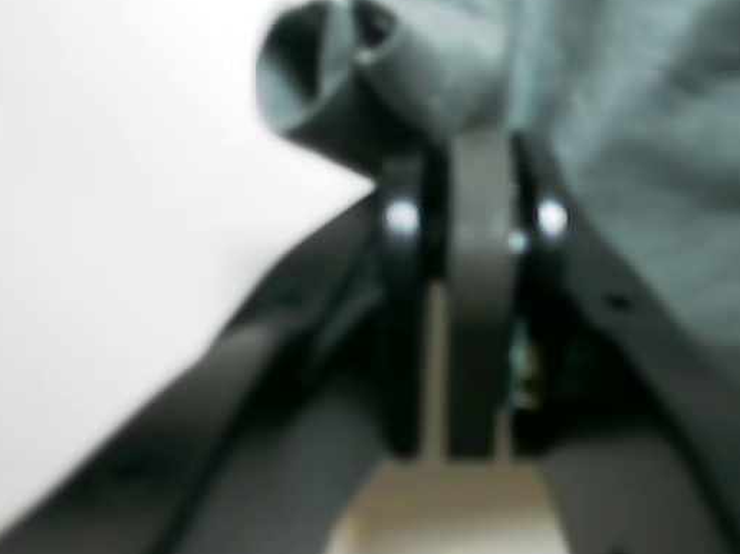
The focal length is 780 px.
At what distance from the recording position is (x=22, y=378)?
23.3 cm

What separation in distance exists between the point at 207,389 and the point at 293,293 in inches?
0.74

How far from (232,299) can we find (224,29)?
0.078 metres

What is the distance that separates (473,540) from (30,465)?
125 mm

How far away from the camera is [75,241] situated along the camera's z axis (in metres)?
0.232

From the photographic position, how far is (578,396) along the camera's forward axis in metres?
0.089

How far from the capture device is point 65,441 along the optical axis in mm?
231

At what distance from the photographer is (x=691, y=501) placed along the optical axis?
62mm

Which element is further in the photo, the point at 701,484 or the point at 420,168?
the point at 420,168

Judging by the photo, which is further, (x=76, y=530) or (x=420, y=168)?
(x=420, y=168)

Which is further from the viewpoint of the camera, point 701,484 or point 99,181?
point 99,181

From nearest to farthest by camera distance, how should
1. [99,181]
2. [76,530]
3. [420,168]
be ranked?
[76,530]
[420,168]
[99,181]

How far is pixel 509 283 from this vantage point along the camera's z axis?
9.6cm

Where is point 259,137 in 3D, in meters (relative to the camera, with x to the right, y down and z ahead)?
(-0.031, -0.040, 0.225)

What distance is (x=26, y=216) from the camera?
0.234 m

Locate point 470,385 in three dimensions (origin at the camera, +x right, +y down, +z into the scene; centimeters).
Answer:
(1.3, 1.4, 10.2)

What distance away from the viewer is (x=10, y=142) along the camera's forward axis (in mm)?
236

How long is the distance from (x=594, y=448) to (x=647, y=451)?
0.014 metres

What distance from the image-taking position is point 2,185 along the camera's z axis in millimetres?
235

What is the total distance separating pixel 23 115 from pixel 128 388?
85 millimetres

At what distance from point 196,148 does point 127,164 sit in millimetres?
20

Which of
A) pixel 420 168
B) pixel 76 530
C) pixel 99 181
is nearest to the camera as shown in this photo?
pixel 76 530

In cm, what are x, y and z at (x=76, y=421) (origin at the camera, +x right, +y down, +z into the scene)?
(-8.1, 4.0, 23.1)
